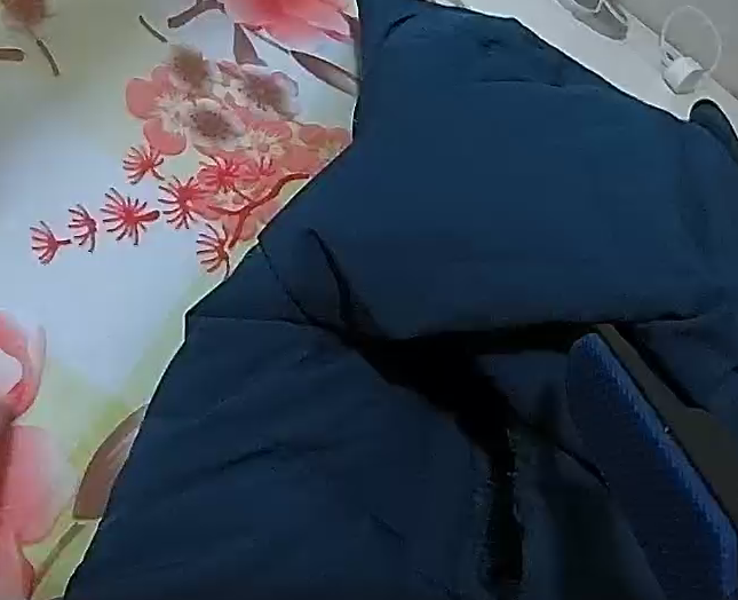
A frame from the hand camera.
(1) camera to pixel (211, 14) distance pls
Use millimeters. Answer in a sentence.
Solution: Along the camera's viewing axis, pixel (211, 14) is 202 mm out.
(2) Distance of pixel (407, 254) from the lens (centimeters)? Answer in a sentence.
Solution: The z-distance from the camera to pixel (407, 254) is 13.7 cm.
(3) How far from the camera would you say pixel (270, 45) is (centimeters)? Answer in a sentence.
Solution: The depth of pixel (270, 45) is 21.7 cm.
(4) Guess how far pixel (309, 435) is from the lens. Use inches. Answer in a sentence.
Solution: Pixel (309, 435) is at a depth of 4.9 in.
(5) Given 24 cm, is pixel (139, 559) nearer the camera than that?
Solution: Yes
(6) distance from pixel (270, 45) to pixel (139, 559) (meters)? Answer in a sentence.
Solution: In the real scene, pixel (270, 45) and pixel (139, 559) are separated by 0.169 m, point to point.
